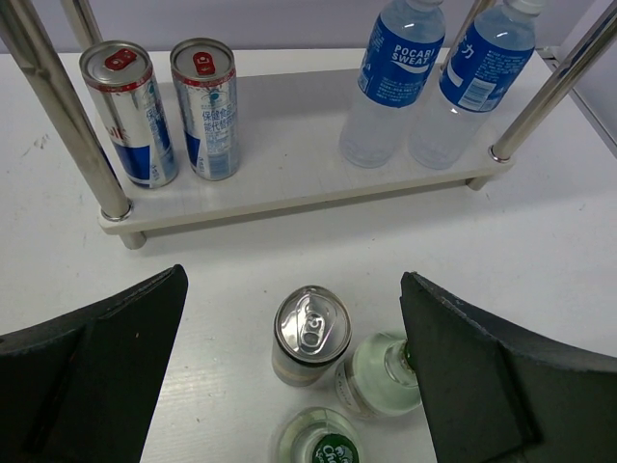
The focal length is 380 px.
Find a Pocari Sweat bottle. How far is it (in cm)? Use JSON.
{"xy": [406, 40], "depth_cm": 30.8}
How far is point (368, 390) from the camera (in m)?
0.281
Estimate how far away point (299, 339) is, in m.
0.258
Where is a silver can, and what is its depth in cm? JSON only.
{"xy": [202, 62], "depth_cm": 29.9}
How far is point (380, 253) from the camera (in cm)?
46.3
